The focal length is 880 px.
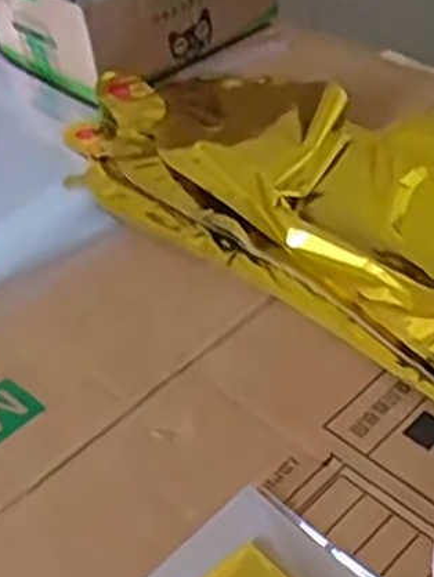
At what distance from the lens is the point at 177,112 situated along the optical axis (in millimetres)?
628

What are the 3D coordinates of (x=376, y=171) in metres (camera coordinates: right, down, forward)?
(0.099, -0.071, 0.557)

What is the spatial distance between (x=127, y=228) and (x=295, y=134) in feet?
0.404

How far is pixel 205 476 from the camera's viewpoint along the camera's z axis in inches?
15.55

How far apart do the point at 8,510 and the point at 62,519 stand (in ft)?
0.086

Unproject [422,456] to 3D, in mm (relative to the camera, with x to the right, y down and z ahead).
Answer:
(96, 78, 404)

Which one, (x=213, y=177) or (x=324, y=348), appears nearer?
(x=324, y=348)

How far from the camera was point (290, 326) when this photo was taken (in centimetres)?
46.4

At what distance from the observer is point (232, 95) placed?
632 millimetres

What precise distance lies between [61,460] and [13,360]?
0.252 feet

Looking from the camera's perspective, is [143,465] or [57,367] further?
[57,367]

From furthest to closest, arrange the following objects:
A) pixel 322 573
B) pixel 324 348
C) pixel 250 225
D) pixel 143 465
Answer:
pixel 250 225 > pixel 324 348 > pixel 143 465 > pixel 322 573

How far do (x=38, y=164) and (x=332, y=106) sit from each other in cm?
19.5

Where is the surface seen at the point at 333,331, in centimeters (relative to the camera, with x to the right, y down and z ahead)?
(6.1, 2.3, 45.9)

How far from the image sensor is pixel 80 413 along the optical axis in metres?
0.430

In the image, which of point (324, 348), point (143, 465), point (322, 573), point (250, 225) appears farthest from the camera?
point (250, 225)

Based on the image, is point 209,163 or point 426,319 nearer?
point 426,319

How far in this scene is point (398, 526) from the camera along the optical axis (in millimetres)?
377

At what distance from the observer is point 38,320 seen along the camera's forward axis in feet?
1.584

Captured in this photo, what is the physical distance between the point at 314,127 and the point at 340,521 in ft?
0.905

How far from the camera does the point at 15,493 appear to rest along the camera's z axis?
0.396 metres

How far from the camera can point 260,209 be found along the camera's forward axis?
20.65 inches

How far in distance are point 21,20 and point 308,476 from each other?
1.418ft
